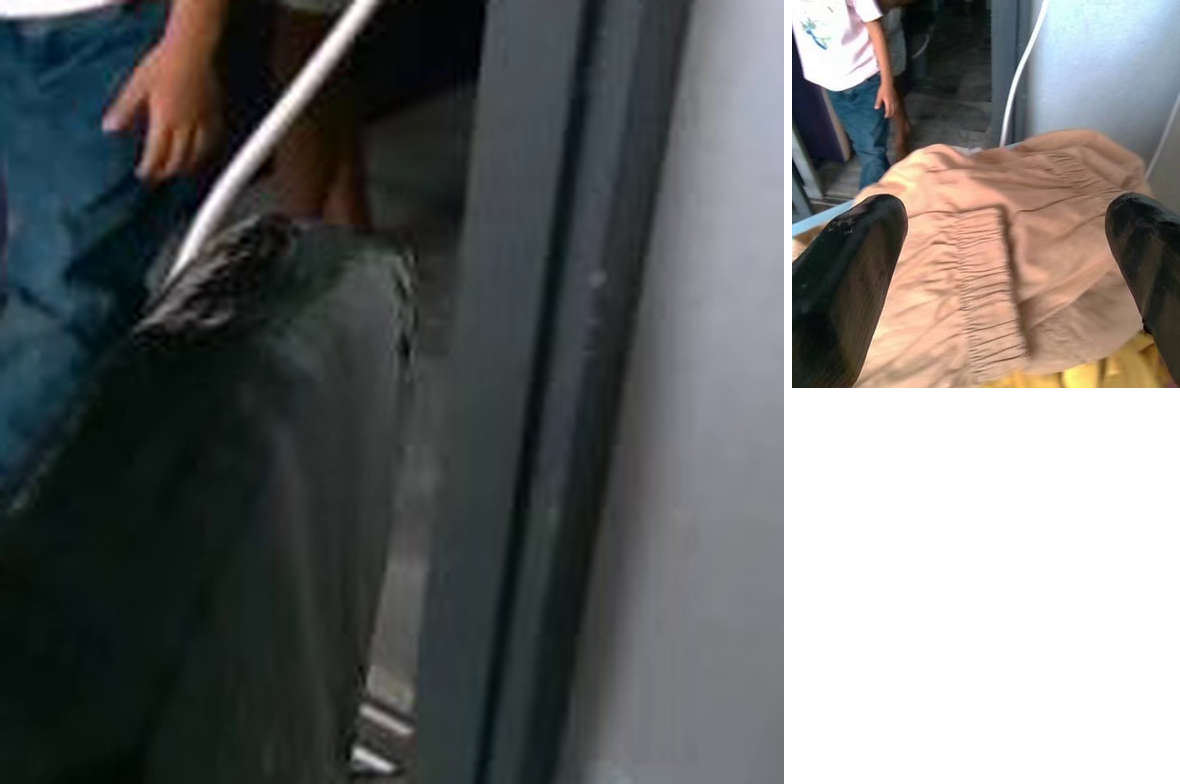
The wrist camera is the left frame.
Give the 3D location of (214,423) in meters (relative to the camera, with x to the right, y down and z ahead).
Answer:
(-0.007, 0.001, 0.073)

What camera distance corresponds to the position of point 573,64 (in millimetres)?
726

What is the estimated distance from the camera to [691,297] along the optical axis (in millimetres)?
817

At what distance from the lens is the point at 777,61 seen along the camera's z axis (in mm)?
728

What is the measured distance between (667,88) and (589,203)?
0.068m

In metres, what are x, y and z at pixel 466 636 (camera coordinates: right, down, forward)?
(0.046, 0.136, 0.931)

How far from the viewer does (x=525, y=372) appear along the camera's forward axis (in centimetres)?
82.6

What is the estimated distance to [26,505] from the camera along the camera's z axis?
7.2cm

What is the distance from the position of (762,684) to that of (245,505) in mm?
872

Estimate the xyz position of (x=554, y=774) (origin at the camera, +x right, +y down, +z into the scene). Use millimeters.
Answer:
(103, 233, 1014)

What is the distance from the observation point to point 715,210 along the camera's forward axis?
78.6 centimetres

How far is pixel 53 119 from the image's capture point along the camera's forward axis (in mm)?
1275

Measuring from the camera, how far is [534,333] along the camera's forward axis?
81.2cm

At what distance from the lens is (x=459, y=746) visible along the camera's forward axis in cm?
97.7

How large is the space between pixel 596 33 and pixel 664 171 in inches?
3.73
